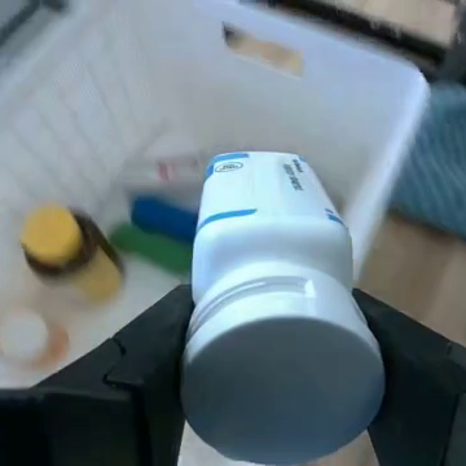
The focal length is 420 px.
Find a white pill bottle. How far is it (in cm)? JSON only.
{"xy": [267, 214], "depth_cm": 8.9}
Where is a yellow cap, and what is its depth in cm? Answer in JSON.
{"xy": [64, 253], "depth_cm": 36.6}
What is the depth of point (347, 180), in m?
0.462
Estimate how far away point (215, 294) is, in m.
0.079
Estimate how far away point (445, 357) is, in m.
0.069
